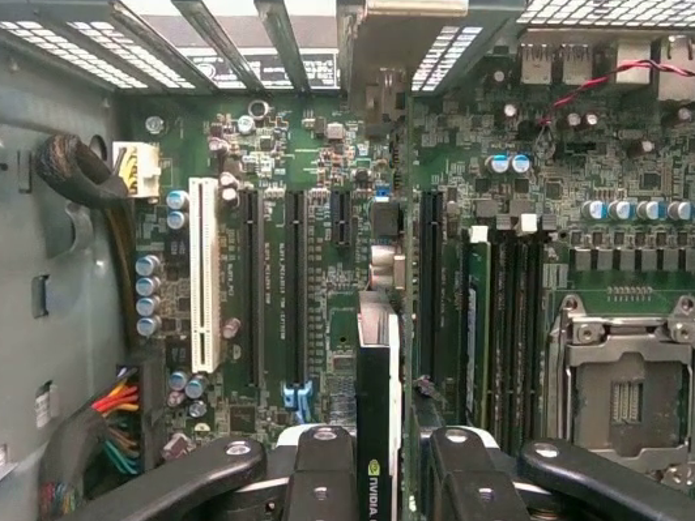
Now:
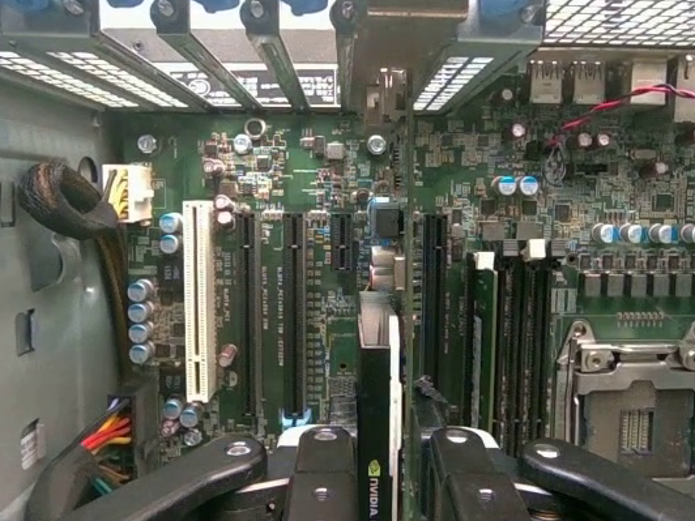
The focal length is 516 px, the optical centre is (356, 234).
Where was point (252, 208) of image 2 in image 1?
[256, 186]
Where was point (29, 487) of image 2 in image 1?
[43, 445]
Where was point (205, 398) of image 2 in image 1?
[210, 369]
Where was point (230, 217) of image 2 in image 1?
[234, 194]
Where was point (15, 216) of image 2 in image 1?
[31, 184]
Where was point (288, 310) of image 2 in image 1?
[289, 284]
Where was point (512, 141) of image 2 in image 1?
[505, 122]
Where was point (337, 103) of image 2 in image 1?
[337, 86]
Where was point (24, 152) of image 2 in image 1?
[40, 124]
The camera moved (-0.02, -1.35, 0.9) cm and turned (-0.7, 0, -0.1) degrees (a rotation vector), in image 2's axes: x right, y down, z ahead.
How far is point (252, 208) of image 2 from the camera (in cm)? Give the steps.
Match in image 1: (256, 186)
Lens distortion: small
With the camera's turn undone = (256, 186) rotated by (0.7, 0, 0.1) degrees = (256, 179)
Disparity in y = 179 - 208 = -29 px
Pixels from centre = 179 - 234 = -55 px
Depth = (focal length * move down - pixels from centre * move ahead) / disparity = (516 * (-1.35) - (-55) * 0.9) / (-29) = (-696.6 - (-49.5)) / (-29) = -647.1 / (-29) = 22.3 cm
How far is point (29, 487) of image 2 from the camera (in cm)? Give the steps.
Match in image 1: (43, 445)
Lens distortion: small
With the camera's turn undone = (43, 445) rotated by (0.7, 0, 0.1) degrees = (44, 437)
Disparity in y = 437 - 487 = -50 px
Pixels from centre = 437 - 234 = 203 px
Depth = (focal length * move down - pixels from centre * move ahead) / disparity = (516 * (-1.35) - 203 * 0.9) / (-50) = (-696.6 - 182.7) / (-50) = -879.3 / (-50) = 17.6 cm
